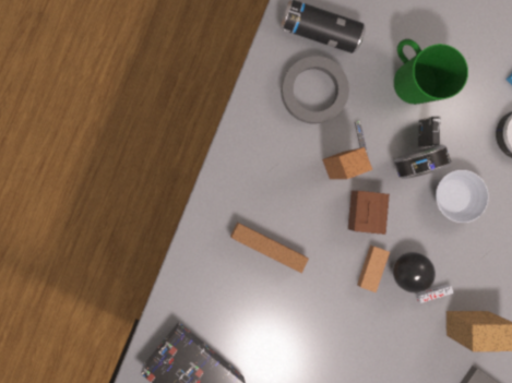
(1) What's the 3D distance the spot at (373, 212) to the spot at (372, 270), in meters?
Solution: 0.10
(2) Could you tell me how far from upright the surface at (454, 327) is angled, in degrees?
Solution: 0
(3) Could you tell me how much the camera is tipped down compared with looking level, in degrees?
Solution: 84
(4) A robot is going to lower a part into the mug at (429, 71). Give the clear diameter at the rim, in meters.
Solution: 0.08
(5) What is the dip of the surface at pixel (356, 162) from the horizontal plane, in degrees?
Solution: 0
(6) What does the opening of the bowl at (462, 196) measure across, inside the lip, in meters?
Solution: 0.08
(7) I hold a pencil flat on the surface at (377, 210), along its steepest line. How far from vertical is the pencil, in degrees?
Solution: 90
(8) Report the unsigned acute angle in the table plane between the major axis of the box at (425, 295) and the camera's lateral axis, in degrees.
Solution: 17
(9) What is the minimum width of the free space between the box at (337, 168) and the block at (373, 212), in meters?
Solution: 0.03
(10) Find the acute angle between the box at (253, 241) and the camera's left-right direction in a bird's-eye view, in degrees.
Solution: 27
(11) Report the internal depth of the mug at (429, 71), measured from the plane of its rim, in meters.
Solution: 0.10
